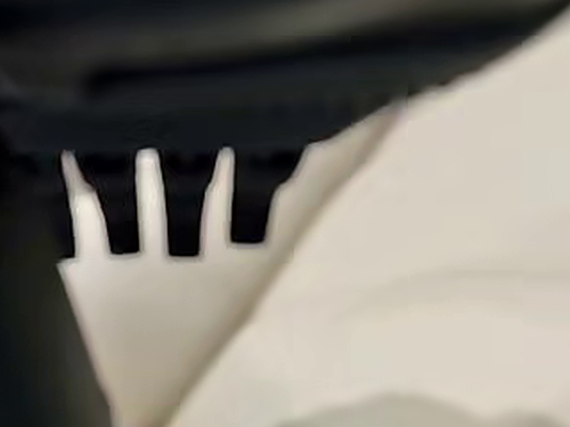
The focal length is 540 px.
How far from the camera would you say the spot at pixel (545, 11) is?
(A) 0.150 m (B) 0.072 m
B
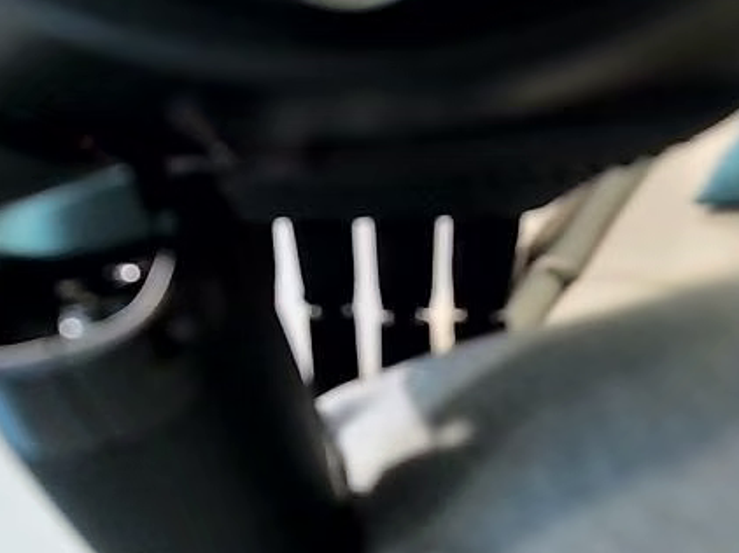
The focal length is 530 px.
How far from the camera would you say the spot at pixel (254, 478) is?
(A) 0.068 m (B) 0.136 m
A
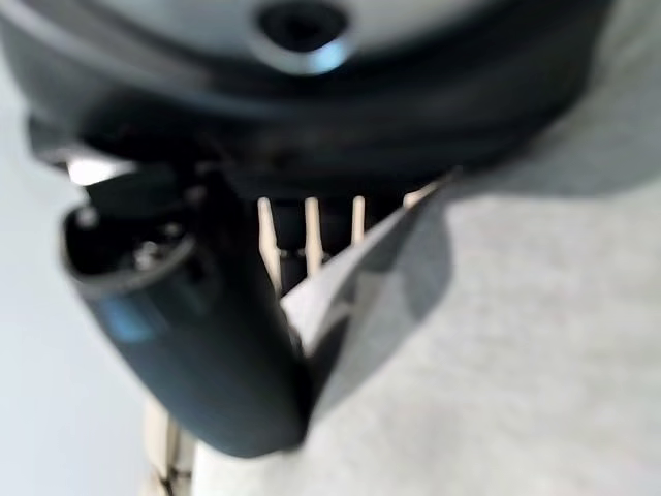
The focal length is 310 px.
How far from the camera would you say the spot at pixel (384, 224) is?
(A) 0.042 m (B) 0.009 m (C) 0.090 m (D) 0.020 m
C
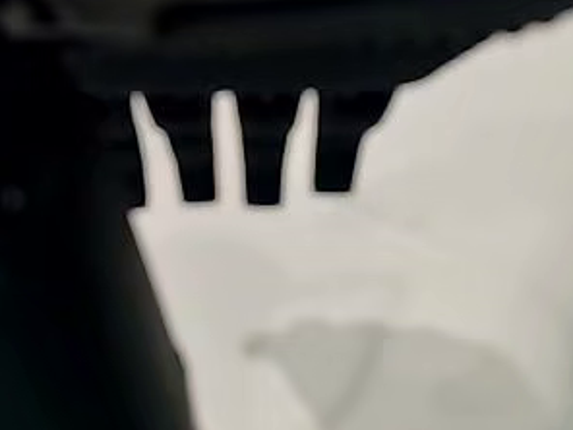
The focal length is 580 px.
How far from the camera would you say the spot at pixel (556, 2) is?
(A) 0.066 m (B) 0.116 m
A
